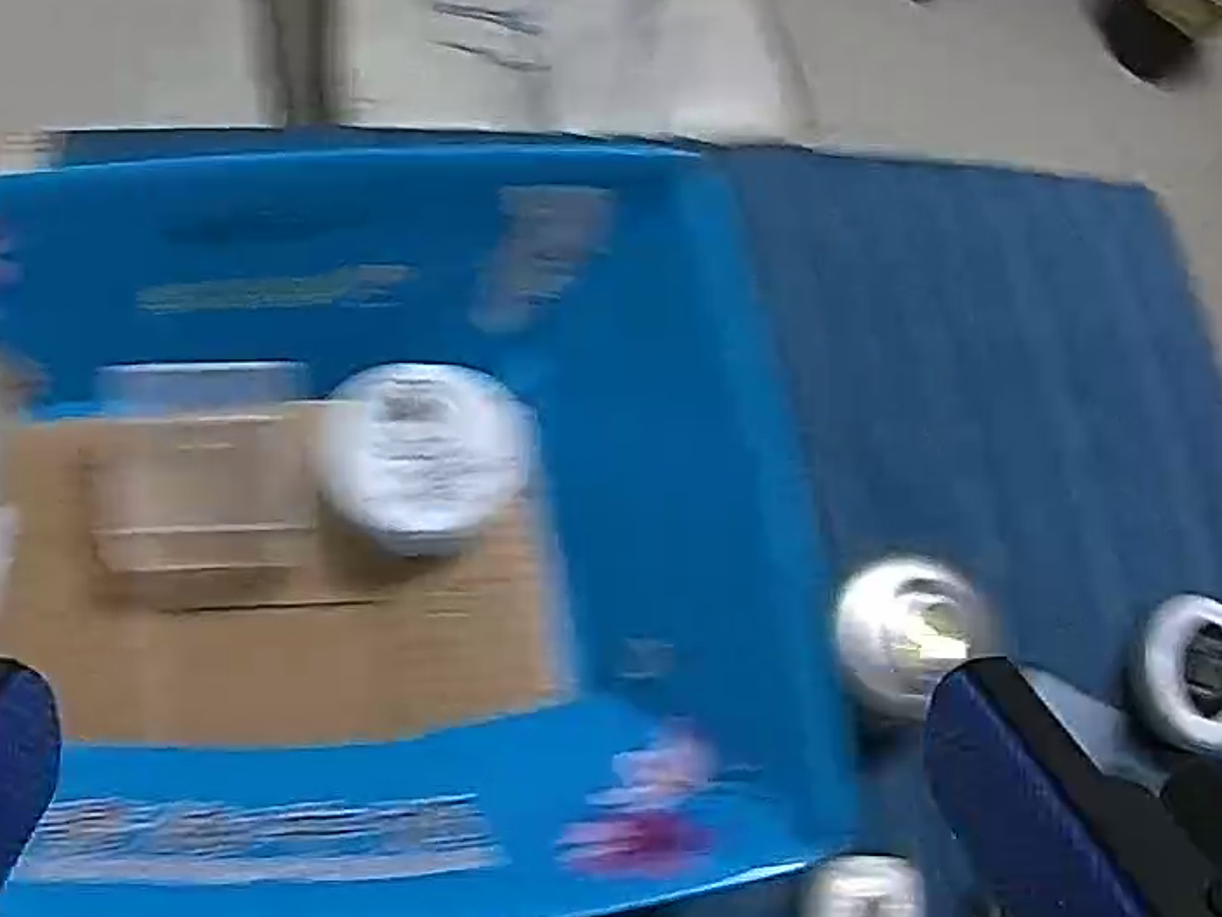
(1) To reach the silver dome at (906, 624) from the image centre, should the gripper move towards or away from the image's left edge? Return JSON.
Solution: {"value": "away from"}
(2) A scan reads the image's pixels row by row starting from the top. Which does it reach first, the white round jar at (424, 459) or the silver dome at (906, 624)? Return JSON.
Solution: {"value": "the white round jar"}
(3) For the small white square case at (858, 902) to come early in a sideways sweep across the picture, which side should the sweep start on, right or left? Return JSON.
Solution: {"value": "right"}
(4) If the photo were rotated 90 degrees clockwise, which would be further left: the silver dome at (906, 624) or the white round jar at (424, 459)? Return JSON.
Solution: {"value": "the silver dome"}
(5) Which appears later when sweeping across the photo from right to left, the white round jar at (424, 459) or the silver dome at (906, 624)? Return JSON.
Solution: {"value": "the white round jar"}
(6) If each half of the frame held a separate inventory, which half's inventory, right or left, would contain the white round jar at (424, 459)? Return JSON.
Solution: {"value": "left"}
